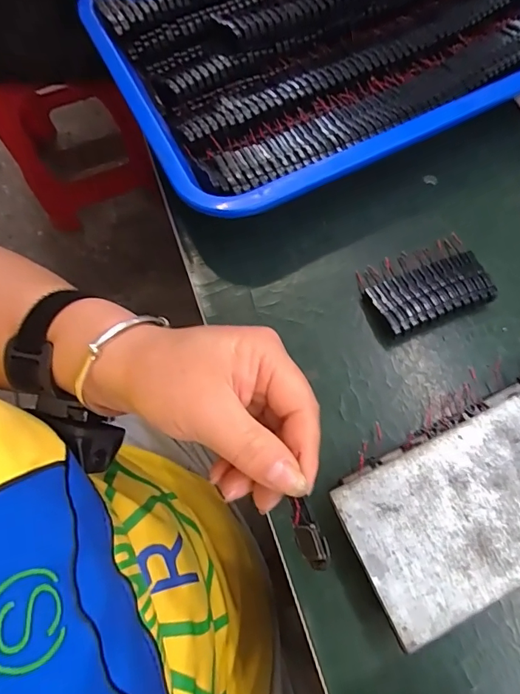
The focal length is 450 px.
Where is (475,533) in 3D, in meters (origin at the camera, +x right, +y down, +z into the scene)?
(0.110, 0.094, 0.217)

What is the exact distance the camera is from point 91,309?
10.46 inches

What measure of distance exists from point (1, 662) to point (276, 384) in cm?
15.5

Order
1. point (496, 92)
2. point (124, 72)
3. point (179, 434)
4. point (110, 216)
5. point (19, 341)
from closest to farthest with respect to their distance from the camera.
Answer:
1. point (179, 434)
2. point (19, 341)
3. point (496, 92)
4. point (124, 72)
5. point (110, 216)

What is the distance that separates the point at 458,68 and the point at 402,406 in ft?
0.85

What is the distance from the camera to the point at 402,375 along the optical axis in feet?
0.91

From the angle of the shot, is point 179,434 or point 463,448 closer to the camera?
point 179,434

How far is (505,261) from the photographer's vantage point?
29.9 centimetres

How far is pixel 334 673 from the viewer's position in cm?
22.9

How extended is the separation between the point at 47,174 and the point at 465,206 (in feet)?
4.07

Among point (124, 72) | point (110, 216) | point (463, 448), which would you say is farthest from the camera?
point (110, 216)

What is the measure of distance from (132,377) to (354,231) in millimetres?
189

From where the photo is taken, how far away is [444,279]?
282 millimetres

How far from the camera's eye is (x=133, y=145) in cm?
128.6

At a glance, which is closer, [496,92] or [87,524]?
[87,524]

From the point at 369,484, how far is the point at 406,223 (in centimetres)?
18.9

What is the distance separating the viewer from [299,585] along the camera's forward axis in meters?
0.24

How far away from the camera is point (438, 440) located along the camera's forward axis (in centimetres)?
23.4

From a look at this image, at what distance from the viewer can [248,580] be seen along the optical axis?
0.38 metres

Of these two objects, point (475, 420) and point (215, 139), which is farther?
point (215, 139)

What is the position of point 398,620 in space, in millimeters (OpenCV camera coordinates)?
(67, 130, 209)

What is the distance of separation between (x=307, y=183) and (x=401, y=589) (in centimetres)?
23.3

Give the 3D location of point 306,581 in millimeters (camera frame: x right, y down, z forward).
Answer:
(26, 128, 244)
